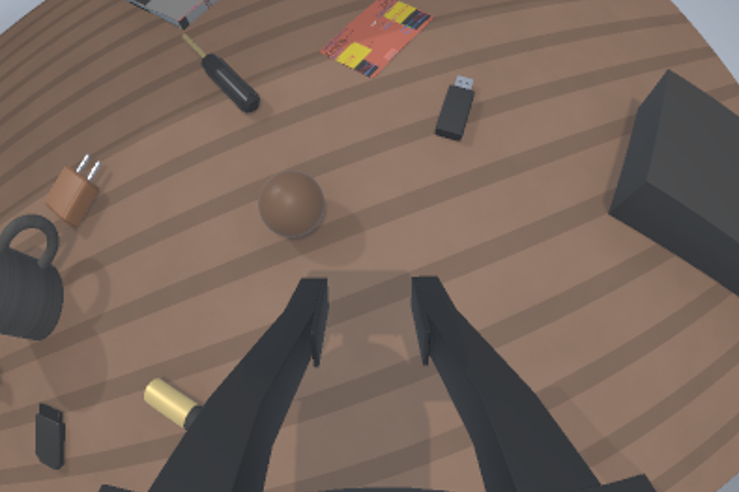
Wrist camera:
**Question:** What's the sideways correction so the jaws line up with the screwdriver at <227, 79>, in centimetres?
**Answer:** 10.6 centimetres to the left.

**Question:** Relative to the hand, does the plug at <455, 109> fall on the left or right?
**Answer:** Right.

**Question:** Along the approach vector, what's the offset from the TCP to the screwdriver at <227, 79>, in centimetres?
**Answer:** Around 16.4 centimetres.

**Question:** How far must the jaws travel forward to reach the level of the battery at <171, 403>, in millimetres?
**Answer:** Around 28 millimetres.

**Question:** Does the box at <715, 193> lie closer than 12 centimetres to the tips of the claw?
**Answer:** No.

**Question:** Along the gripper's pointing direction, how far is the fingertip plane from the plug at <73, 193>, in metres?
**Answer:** Around 0.118 metres.

